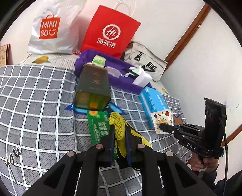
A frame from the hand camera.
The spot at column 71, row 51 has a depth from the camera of 13 in.
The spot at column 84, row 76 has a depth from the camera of 8 in.
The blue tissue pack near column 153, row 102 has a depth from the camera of 12 in.
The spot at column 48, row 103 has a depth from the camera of 7 in.
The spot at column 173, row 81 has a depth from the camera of 28 in.
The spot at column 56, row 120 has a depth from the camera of 6 in.
